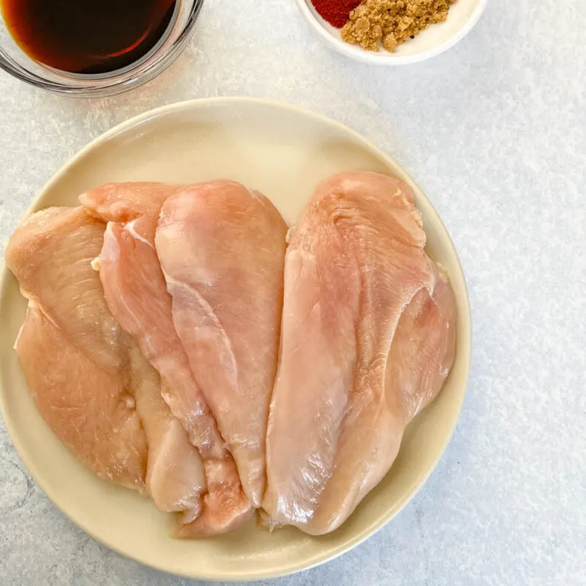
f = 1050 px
Say the depth of the beige ceramic plate @ (289, 182). In meters, please. Just the number.
=> 0.571
The plate of raw chicken @ (232, 339) is how far from the beige ceramic plate @ (289, 182) in meters? Just the number.
=> 0.104
the camera and the plate rim @ (4, 279) less than 1 m apart?
=> yes
How far does the camera sit from the raw chicken breast @ (352, 347) in meters? Just the number.
=> 0.517
Going by depth from the camera, is the plate of raw chicken @ (232, 339) the nearer one relative to the point at (46, 129)?
=> yes
Estimate the real-world distance between the raw chicken breast @ (352, 347) and the plate rim @ (4, 279). In meters, please. Just the number.
=> 0.181
